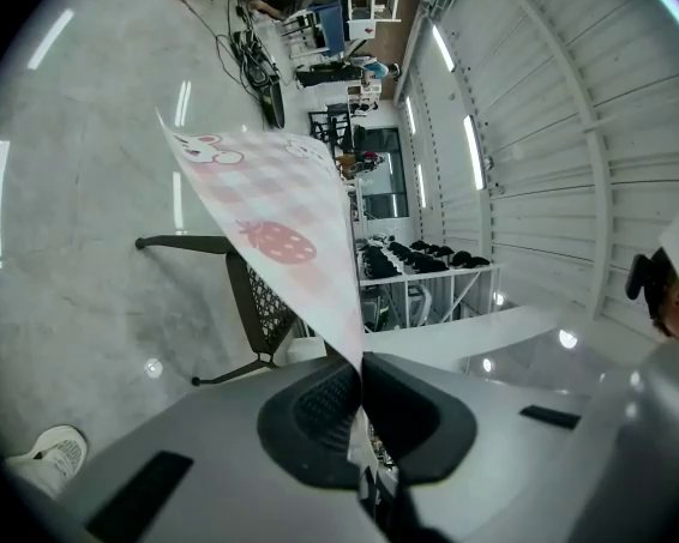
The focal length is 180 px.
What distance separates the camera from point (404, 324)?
1.361m

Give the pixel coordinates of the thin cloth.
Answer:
[277, 201]

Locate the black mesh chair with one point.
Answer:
[253, 302]

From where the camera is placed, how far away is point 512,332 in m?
1.106

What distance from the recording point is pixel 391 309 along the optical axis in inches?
57.79

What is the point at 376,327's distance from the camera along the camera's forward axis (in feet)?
4.587
